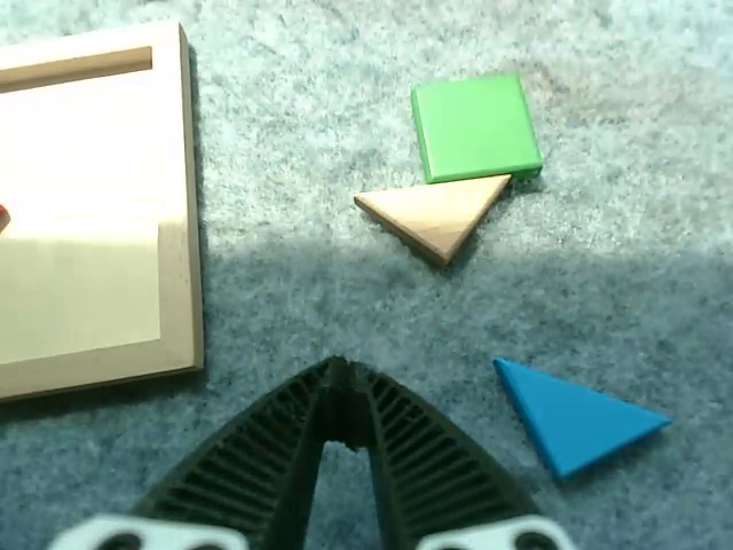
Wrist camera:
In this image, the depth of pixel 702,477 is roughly 14.0 centimeters.
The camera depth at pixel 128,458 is 14.6 centimeters.
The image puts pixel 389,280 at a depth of 15.8 centimeters.
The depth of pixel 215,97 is 18.0 centimeters.
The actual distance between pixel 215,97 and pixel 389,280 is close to 9.0 centimeters.
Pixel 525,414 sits 14.1 centimeters from the camera.
